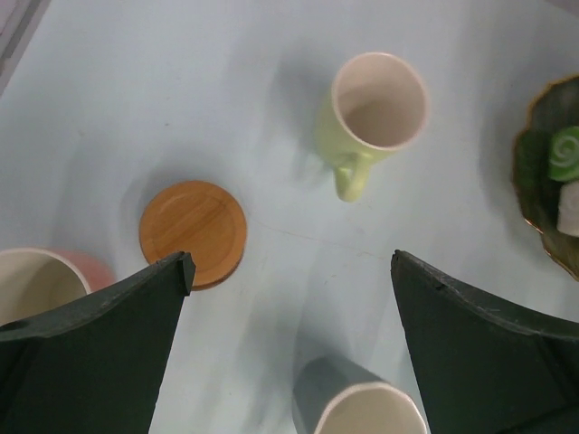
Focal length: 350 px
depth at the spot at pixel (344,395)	9.1 in
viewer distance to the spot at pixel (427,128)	15.7 in
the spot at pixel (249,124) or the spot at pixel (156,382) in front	the spot at pixel (156,382)
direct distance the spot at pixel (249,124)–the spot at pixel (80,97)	6.3 in
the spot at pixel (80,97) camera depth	13.0 in
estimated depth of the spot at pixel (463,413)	3.5 in
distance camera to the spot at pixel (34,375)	2.5 in
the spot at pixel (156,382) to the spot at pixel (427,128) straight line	14.8 in
